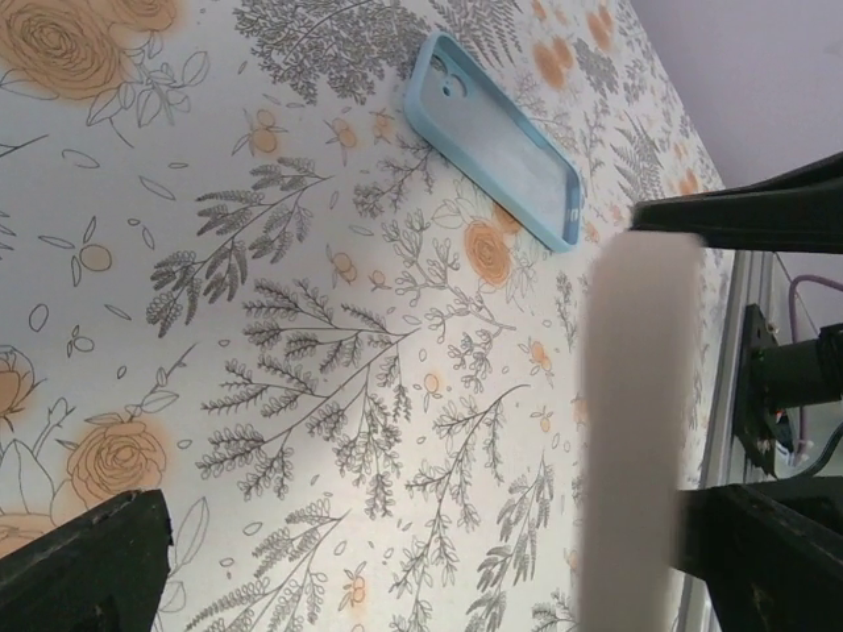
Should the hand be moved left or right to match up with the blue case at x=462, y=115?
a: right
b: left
a
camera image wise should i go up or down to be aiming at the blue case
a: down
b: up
b
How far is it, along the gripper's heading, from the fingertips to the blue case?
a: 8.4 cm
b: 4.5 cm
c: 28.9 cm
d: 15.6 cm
c
